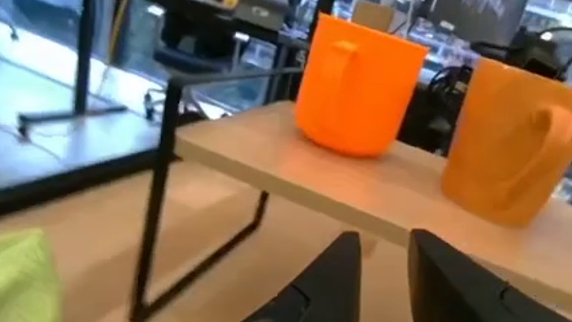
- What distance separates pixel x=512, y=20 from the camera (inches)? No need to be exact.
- 49 in
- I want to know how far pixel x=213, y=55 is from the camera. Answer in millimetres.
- 3303 mm
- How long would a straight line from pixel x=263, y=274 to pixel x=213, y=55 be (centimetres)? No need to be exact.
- 306 cm
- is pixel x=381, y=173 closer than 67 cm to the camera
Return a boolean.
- True
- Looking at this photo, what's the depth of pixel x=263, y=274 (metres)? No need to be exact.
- 0.41 m
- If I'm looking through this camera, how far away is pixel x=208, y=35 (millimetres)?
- 3267 mm
